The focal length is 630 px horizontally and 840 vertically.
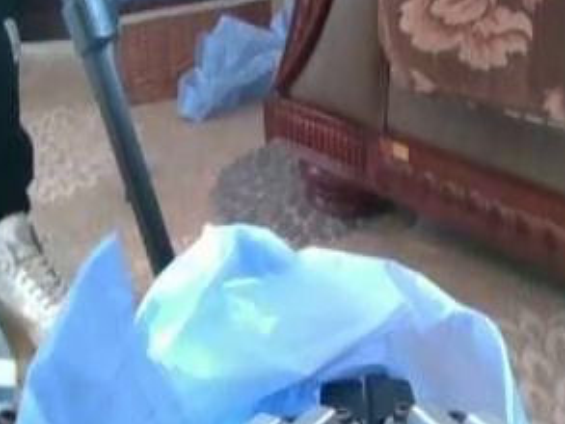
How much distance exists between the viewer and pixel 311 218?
3.787 feet

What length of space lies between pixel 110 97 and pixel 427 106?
0.54 meters

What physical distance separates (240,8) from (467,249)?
2.614 feet

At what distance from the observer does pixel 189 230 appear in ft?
3.73

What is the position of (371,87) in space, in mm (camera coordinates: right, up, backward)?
(142, 149, -986)

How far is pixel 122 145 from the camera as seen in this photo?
512mm

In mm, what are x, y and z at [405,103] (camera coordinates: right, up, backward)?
(189, 125, -945)

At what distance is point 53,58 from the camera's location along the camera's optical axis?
74.80 inches

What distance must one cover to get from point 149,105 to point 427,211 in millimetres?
841

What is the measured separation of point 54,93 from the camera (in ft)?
5.53

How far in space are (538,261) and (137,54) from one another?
1.02 m

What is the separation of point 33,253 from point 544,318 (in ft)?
2.45

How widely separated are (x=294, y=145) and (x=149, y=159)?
1.277 ft

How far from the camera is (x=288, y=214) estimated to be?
1168mm

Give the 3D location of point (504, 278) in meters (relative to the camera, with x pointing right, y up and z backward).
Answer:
(0.355, -0.079, -0.982)

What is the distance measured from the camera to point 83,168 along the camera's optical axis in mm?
1353

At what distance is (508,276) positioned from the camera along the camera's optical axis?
980 millimetres

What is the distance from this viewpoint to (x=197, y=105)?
1477 mm
